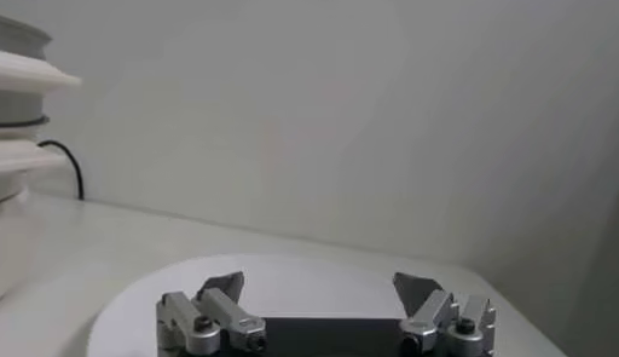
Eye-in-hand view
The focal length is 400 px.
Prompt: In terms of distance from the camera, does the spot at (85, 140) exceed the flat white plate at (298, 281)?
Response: Yes

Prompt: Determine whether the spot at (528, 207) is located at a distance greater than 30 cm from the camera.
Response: Yes

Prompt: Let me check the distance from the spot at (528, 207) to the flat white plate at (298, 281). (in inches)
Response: approx 16.7 in

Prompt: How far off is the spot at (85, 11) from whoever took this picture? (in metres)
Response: The spot at (85, 11) sits about 0.581 m away.

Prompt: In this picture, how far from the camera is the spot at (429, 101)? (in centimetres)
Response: It's 60.3 cm away.

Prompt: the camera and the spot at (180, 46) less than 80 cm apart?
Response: Yes

